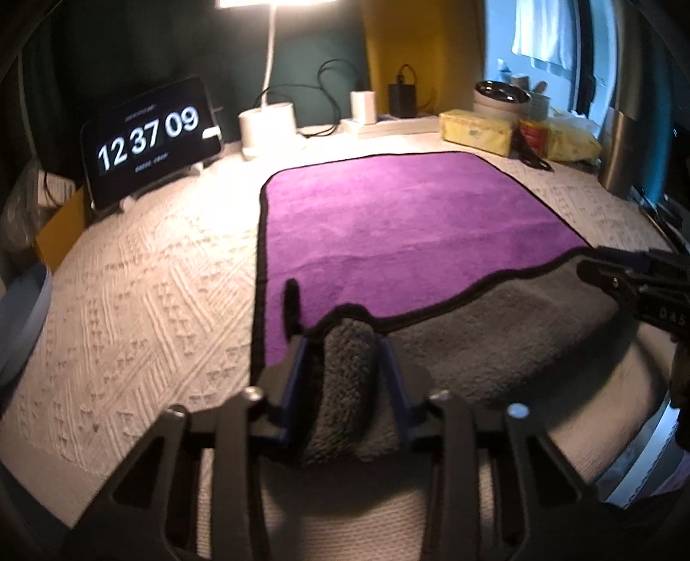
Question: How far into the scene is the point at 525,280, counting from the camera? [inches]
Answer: ~5.7 in.

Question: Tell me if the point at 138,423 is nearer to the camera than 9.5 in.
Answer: Yes.

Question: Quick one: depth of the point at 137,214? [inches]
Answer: ~11.1 in.

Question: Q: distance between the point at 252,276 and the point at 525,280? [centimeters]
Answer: ~18.6 cm.

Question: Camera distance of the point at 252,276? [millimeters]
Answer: ~179 mm.

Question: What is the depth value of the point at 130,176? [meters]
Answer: ~0.297 m.

